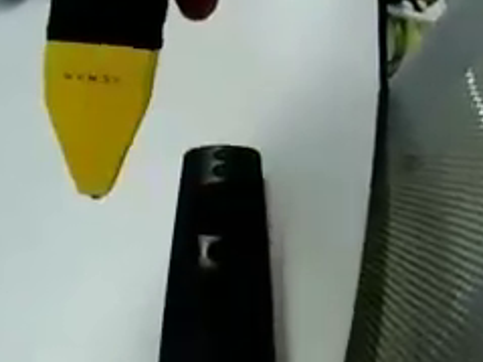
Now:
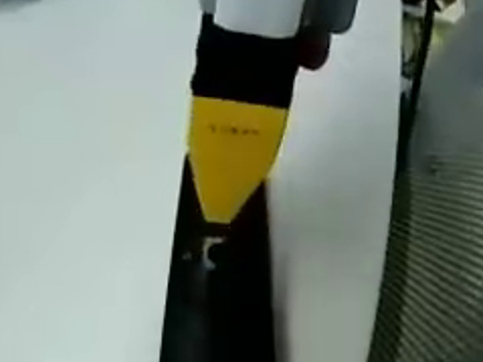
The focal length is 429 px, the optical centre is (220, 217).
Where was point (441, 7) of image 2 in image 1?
[422, 6]
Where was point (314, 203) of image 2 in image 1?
[292, 203]
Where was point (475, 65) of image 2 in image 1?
[456, 61]
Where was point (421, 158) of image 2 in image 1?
[402, 157]
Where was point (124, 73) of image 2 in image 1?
hidden
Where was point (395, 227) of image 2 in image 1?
[375, 226]
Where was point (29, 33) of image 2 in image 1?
[10, 37]
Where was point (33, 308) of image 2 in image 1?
[13, 314]
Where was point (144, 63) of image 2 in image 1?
hidden
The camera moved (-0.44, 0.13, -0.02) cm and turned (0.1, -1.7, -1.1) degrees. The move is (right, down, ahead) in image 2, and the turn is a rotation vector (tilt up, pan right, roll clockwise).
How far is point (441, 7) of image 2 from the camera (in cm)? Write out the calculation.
In image 1: (422, 6)
Lens distortion: too large to triangulate
Estimated depth ≈ 93.7 cm
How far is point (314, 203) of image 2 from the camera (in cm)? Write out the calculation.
In image 1: (292, 203)
Lens distortion: small
Without the rotation = (292, 203) rotated by (-0.1, 1.7, 1.1) degrees = (305, 205)
Parallax in x = 305 - 314 = -9 px, too small to triangulate
Estimated depth ≈ 20.1 cm
